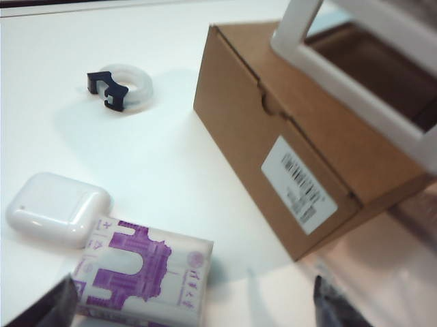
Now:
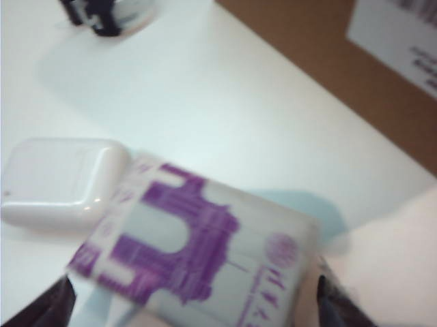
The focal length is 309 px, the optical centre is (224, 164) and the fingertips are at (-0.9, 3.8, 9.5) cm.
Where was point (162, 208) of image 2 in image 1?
[123, 248]
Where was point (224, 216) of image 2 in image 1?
[162, 247]
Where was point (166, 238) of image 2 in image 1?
[129, 266]
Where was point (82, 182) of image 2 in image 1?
[76, 212]
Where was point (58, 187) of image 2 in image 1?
[59, 211]
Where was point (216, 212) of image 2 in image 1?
[157, 246]
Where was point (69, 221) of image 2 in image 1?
[60, 237]
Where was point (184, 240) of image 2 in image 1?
[141, 264]
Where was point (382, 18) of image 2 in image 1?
[277, 168]
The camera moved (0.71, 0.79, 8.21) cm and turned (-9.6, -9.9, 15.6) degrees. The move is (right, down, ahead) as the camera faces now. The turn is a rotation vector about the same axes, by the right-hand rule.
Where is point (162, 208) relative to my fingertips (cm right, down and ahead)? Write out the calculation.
Match in image 1: (123, 248)
Lens distortion: small
With the camera's turn undone = (123, 248) rotated by (9.6, 9.9, -15.6) degrees = (199, 208)
Shift in x = 199 - 162 = 37 px
Pixels from centre = 199 - 224 = -25 px
Depth = (focal length * move right - pixels from centre * move ahead) / shift = (309 * 0.71 - (-25) * 8.21) / 37 = (219.39 - (-205.25)) / 37 = 424.64 / 37 = 11.5 cm
Right of the camera = (x - centre x) * depth / focal length = (162 - 224) * 11.5 / 309 = -2.3 cm
Down from the camera = (y - centre y) * depth / focal length = (208 - 164) * 11.5 / 309 = 1.6 cm
From the fingertips = (right, down, depth) - fingertips = (-2.3, 1.6, 11.5) - (-0.9, 3.8, 9.5) = (-1.4, -2.2, 2.0) cm
Between the fingers? no
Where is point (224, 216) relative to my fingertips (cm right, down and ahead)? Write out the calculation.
Match in image 1: (162, 247)
Lens distortion: too large to triangulate
Estimated depth ~ 10.5 cm
Right of the camera = (x - centre x) * depth / focal length = (224 - 224) * 10.5 / 309 = 0.0 cm
Down from the camera = (y - centre y) * depth / focal length = (216 - 164) * 10.5 / 309 = 1.8 cm
From the fingertips = (right, down, depth) - fingertips = (0.0, 1.8, 10.5) - (-0.9, 3.8, 9.5) = (0.9, -2.0, 1.0) cm
Between the fingers? no
